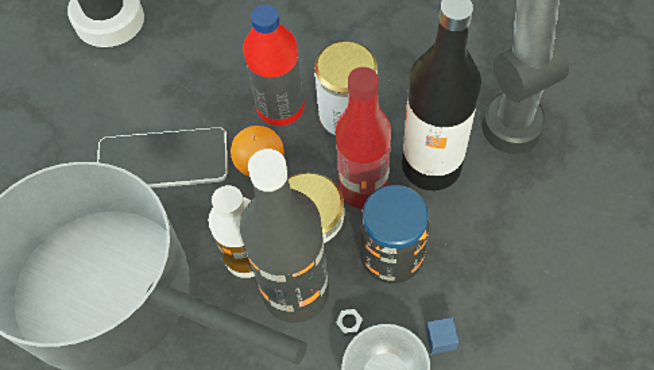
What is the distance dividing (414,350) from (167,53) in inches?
20.48

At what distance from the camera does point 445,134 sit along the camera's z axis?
83.3 centimetres

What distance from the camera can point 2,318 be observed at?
855mm

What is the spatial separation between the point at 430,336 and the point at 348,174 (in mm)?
202

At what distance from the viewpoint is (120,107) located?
1.028m

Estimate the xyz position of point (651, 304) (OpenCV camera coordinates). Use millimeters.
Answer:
(379, 140, 873)

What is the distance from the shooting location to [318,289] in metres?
0.831

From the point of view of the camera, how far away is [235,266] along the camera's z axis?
2.905ft

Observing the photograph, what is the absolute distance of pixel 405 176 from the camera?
0.965 m

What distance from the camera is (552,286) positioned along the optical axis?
0.889 metres

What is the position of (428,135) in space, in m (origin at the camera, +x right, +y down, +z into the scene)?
(0.111, -0.054, 0.842)

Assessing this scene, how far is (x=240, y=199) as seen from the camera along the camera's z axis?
789 millimetres

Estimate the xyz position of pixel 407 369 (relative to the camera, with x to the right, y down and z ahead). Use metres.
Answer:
(0.089, 0.202, 0.850)

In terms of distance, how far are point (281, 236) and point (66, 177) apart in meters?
0.304

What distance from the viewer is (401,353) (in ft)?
2.807
